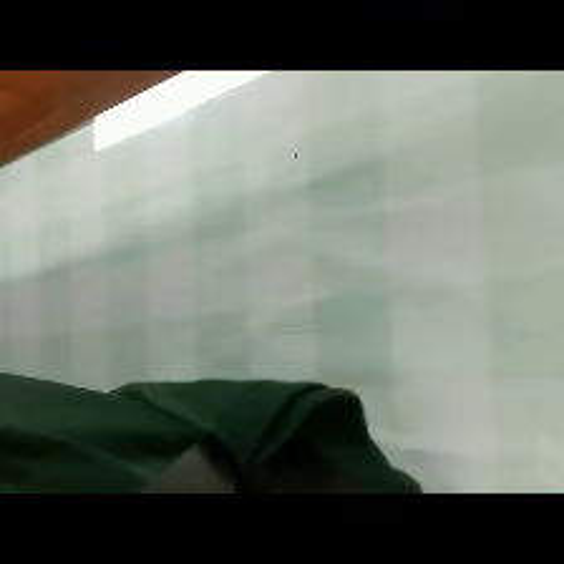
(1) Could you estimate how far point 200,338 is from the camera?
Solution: 31.5 cm
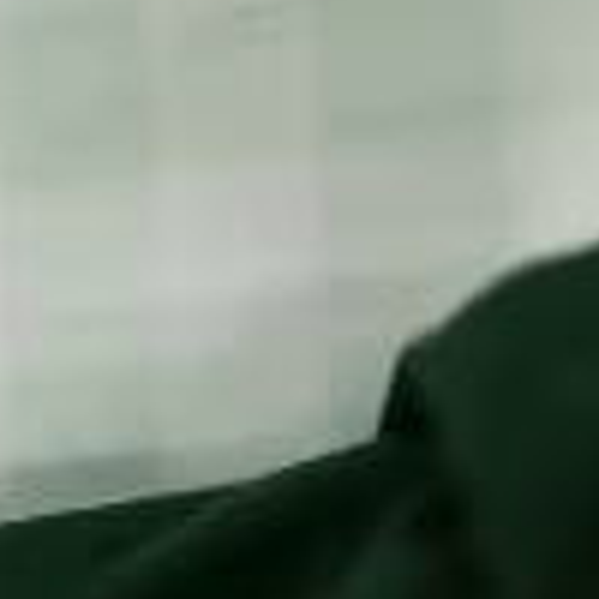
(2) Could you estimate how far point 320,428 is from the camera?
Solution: 29.9 cm
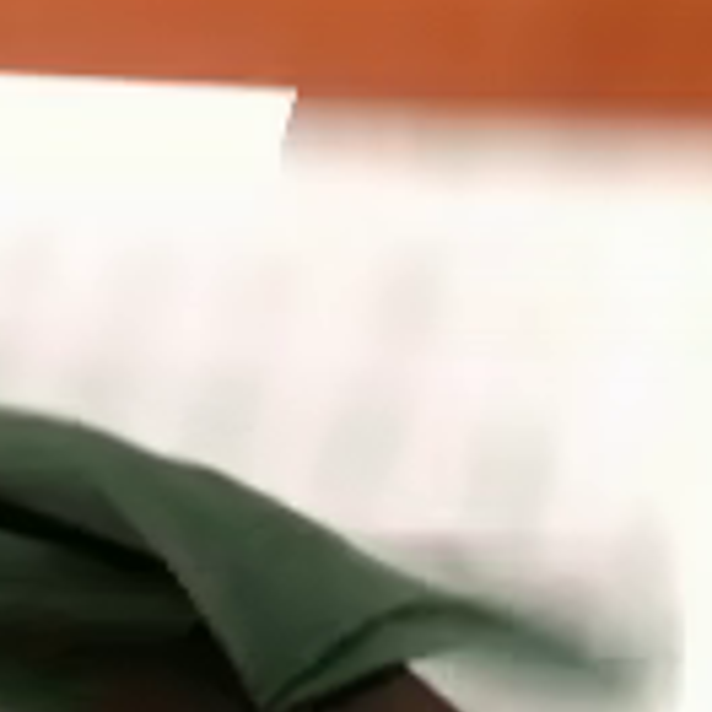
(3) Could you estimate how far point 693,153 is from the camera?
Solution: 64.1 cm
